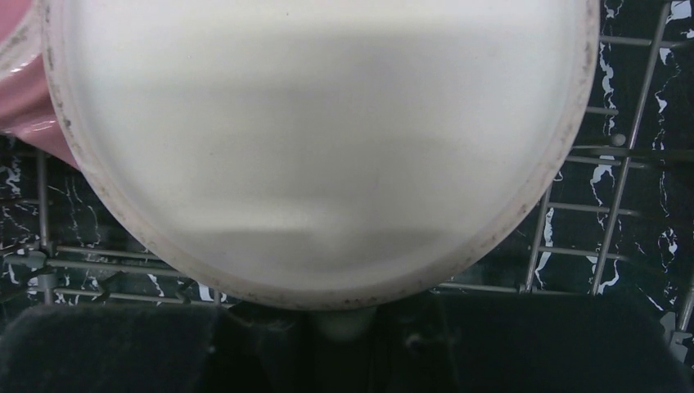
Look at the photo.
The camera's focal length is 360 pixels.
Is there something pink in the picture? Yes, at the left edge.
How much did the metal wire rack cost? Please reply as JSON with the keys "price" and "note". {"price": null, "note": "The photo doesn't show what the rack cost, so I can't tell."}
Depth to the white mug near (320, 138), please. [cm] ~7.0 cm
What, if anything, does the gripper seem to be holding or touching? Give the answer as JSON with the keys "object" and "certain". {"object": "possibly the round white object, since a pale part of it shows between the dark fingers", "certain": false}
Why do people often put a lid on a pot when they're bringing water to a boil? A lid traps heat and steam, so the water boils sooner and less energy is wasted.
